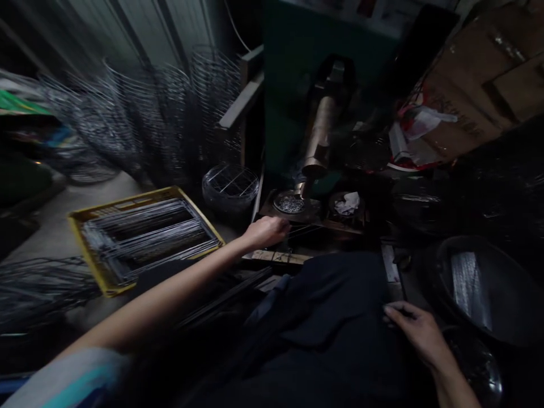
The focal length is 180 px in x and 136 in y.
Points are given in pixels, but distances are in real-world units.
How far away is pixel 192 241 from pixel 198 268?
79.6 centimetres

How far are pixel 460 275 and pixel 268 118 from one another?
989 mm

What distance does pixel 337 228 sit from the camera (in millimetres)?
818

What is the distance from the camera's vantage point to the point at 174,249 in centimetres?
106.8

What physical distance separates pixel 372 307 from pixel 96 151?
142.1 centimetres

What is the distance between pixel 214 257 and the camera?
1.096 ft

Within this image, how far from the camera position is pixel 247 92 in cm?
43.4

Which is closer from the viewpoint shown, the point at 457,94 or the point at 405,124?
the point at 405,124

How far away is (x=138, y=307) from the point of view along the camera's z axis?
0.991ft

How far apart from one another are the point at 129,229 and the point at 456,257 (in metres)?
1.512

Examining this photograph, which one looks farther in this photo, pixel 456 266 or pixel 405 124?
pixel 456 266

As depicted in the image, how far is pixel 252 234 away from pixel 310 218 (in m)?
0.593

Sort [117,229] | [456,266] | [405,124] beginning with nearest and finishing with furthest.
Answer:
[405,124] < [456,266] < [117,229]

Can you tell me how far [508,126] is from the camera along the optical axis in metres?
0.537

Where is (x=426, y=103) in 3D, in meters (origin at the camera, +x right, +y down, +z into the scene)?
(0.688, -0.603, 0.650)

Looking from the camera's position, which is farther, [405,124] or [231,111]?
[405,124]

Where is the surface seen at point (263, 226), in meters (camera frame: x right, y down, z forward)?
(-0.012, 0.060, 0.373)

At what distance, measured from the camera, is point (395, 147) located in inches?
13.64

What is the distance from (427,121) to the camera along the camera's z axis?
0.450 meters

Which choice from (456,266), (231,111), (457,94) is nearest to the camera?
(231,111)

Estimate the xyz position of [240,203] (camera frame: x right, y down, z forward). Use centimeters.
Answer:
(-13.4, -0.4, 89.0)

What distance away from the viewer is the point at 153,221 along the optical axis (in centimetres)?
109.7

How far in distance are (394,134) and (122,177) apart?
1418 mm
